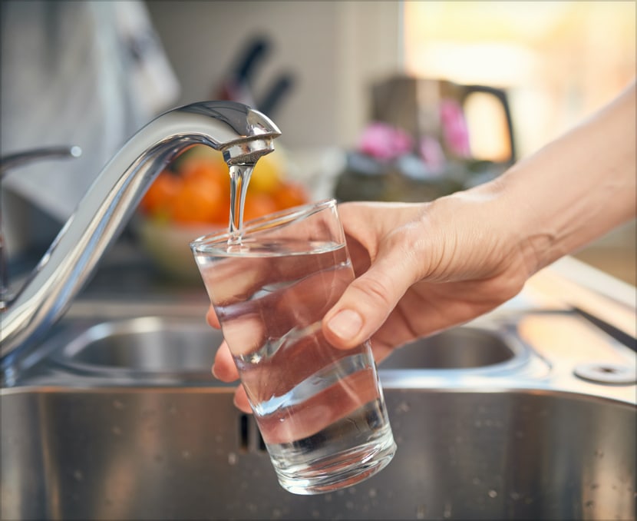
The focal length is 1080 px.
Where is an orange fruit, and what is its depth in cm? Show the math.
Position in the image: (199, 202)
Edge pixels: (172, 209), (227, 194)
Apparent size = √((227 − 172)² + (209 − 194)²) = 57 px
Physical size ≈ 7.5 cm
Depth = focal length × physical size ÷ apparent size = 1080 × 7.5 ÷ 57 = 142.1 cm
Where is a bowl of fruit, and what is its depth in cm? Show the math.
Position in the image: (206, 204)
Edge pixels: (138, 236), (288, 165)
Apparent size = √((288 − 138)² + (236 − 165)²) = 166 px
Physical size ≈ 22.2 cm
Depth = focal length × physical size ÷ apparent size = 1080 × 22.2 ÷ 166 = 144.4 cm
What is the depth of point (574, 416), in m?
0.980
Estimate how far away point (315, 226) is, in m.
0.810
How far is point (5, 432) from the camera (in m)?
0.996
